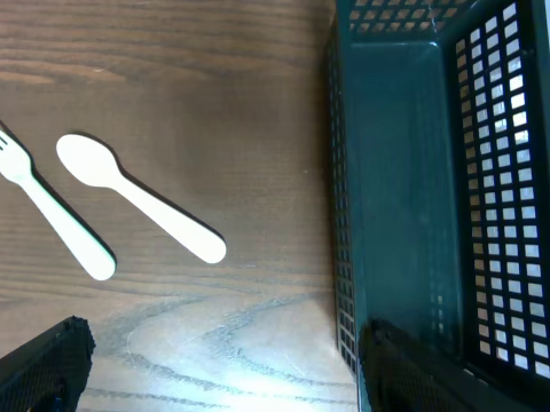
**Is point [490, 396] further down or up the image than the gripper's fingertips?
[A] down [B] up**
[A]

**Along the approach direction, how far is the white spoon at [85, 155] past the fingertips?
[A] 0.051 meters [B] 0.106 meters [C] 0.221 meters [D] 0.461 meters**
[C]

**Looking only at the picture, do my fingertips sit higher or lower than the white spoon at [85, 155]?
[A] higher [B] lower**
[B]

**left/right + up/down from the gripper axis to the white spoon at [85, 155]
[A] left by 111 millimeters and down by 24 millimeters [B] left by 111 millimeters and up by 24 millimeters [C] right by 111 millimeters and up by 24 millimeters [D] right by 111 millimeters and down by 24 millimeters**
[A]

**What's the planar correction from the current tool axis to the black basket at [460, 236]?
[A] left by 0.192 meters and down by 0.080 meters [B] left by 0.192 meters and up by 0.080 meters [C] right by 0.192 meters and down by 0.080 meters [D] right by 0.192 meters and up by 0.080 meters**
[C]

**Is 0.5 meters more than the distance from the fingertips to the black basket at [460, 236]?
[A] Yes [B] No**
[A]

